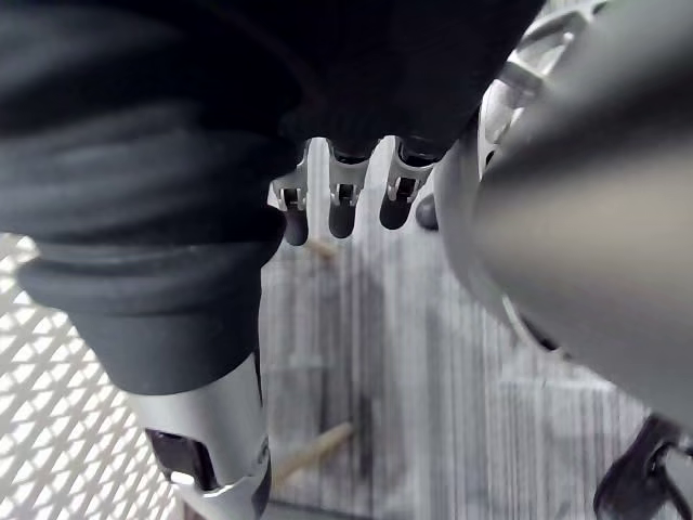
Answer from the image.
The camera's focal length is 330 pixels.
<question>the depth at the surface at (622, 414)? In millimeters, please. No need to be exact. Just the number.</question>
<answer>474</answer>
<question>the depth at the surface at (541, 160)? In millimeters, please. No need to be exact. Just the number.</question>
<answer>88</answer>
<question>the depth at the surface at (559, 189)? In millimeters, please. No need to be exact. Just the number.</question>
<answer>82</answer>
<question>the depth at the surface at (565, 293)? In millimeters, please. No need to be exact. Just the number.</question>
<answer>88</answer>
<question>the depth at the surface at (167, 468)? In millimeters, please. No need to be exact. Just the number.</question>
<answer>65</answer>
<question>the depth at the surface at (88, 176)? In millimeters, please. No need to be exact. Just the number.</question>
<answer>40</answer>
